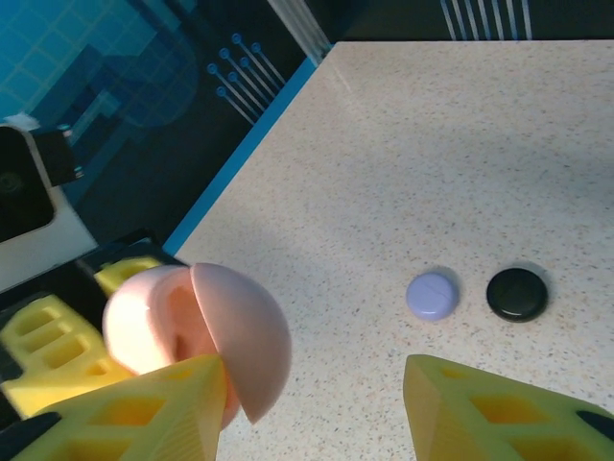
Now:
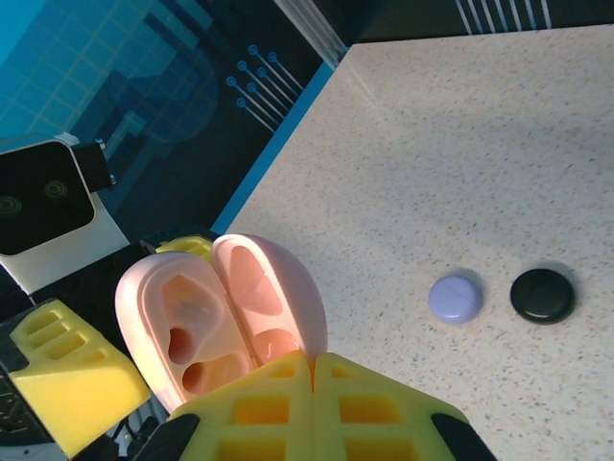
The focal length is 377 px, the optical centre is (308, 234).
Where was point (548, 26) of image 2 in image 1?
[528, 37]
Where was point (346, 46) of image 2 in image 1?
[331, 43]
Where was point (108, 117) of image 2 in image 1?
[80, 95]
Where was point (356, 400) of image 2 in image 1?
on the gripper
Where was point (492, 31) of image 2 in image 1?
[475, 38]
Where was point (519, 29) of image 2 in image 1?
[501, 38]
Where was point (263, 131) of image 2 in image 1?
[242, 122]
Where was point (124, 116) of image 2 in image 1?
[97, 95]
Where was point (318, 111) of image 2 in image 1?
[299, 106]
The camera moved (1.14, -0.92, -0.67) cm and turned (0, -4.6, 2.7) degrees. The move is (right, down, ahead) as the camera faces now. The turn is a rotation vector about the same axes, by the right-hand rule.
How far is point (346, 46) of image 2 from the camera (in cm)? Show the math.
In image 1: (331, 43)
Lens distortion: small
Corrected for the turn = (331, 43) rotated by (0, 4.6, -2.7) degrees = (352, 40)
Shift in x = 352 − 346 = 6 px, too small to triangulate
Estimated depth ≈ 77.5 cm
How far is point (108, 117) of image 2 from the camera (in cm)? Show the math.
In image 1: (80, 95)
Lens distortion: small
Corrected for the turn = (80, 95) rotated by (0, 4.6, -2.7) degrees = (114, 111)
Shift in x = 114 − 108 = 6 px, too small to triangulate
Estimated depth ≈ 62.4 cm
